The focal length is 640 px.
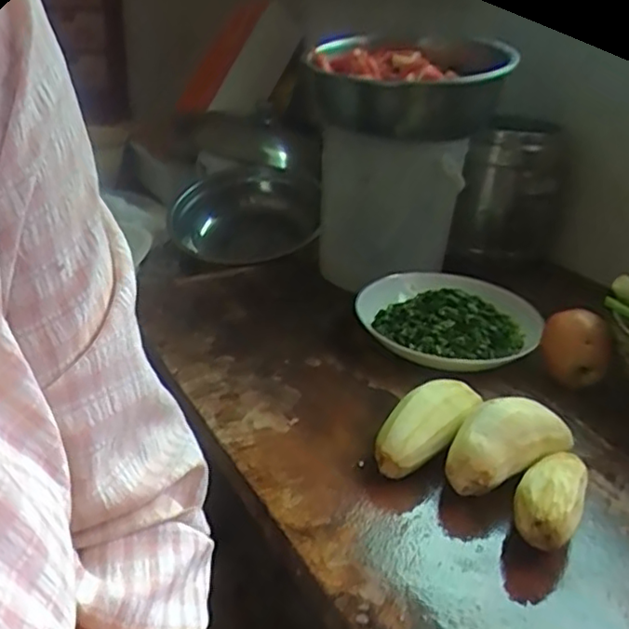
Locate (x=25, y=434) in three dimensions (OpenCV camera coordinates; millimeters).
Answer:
(-105, 43, 234)

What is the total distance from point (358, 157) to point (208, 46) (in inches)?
34.04

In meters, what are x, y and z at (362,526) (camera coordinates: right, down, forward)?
(0.035, 0.157, 0.477)

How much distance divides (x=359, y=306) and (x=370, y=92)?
281 mm

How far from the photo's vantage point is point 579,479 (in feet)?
1.59

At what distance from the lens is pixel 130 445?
294 mm

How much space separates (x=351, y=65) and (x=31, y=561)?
75.7 cm

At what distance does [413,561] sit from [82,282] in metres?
0.31

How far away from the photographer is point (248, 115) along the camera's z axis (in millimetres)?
1392

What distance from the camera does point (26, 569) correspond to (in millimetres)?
201

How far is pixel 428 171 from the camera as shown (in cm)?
85.4

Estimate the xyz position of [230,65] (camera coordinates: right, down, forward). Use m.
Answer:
(-0.192, -0.568, 1.470)

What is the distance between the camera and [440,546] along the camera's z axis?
1.507 feet

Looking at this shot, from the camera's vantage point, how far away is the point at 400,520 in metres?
0.48

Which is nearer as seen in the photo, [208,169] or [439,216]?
[439,216]

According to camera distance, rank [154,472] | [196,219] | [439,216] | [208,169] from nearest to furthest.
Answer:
[154,472] < [439,216] < [196,219] < [208,169]

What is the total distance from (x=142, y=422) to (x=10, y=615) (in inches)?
4.45

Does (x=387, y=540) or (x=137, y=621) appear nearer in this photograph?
(x=137, y=621)

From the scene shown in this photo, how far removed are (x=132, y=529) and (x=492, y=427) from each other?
12.30 inches

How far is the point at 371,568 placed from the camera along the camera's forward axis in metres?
0.44

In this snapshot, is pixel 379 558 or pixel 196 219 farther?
pixel 196 219

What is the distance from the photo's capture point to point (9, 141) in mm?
216

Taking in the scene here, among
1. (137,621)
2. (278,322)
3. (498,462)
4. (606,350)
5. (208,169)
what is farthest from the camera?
(208,169)
